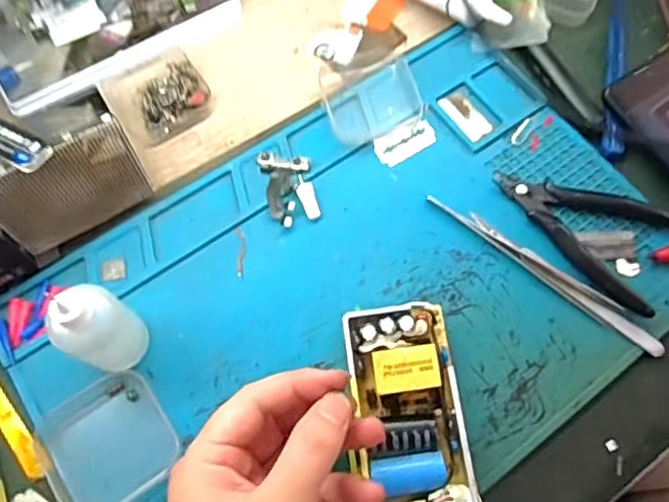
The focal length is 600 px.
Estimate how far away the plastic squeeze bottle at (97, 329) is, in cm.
31.0
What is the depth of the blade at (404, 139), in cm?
40.9
